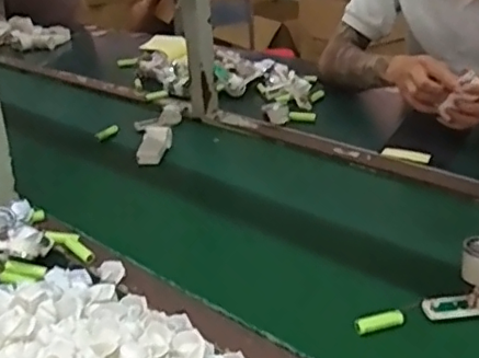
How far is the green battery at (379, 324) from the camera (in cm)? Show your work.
Endpoints: (355, 328), (405, 316)
Actual size ≈ 5.4 cm
Size in the image = √((405 - 355)² + (328 - 316)²) = 51 px
Focal length ≈ 630 px
Distance = focal length · actual size / size in the image = 630 · 5.4 / 51 = 66.7 cm
